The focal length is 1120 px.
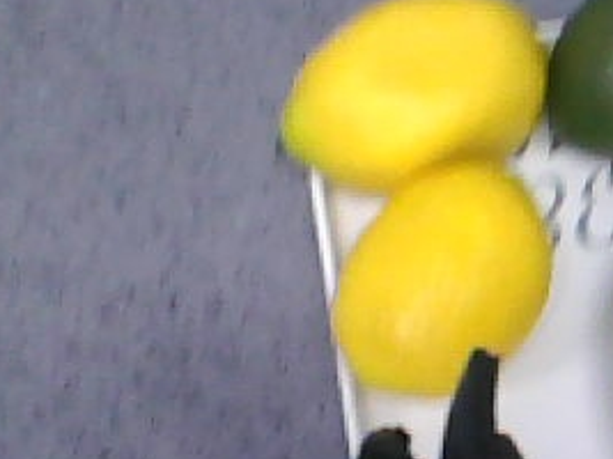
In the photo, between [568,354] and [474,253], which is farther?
[568,354]

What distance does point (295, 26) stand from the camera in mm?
406

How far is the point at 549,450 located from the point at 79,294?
0.16 m

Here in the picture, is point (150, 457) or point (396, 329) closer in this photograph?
point (396, 329)

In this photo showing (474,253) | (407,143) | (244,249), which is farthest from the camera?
(244,249)

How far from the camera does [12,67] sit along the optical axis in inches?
16.17

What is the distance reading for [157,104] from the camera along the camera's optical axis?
0.40m

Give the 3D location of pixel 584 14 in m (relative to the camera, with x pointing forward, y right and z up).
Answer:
(0.341, 0.085, 0.066)

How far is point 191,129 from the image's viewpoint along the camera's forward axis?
0.39 m

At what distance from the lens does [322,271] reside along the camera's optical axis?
0.36 meters

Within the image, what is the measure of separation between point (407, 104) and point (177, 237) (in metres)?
0.09

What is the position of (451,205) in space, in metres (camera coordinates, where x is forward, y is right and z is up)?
(0.310, 0.040, 0.007)

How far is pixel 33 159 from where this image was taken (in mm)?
393

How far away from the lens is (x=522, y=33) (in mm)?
328

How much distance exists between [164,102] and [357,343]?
128 millimetres

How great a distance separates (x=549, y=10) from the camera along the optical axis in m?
0.40

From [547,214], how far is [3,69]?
0.640 ft

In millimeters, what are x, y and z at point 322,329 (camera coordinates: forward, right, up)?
(354, 5, -31)

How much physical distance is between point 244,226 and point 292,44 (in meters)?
0.07

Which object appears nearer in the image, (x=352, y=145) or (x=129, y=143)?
(x=352, y=145)

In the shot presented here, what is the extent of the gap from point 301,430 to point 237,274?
5.6cm

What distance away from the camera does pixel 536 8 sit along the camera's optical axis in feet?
1.30

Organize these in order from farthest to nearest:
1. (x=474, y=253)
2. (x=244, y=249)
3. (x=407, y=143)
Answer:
(x=244, y=249) → (x=407, y=143) → (x=474, y=253)
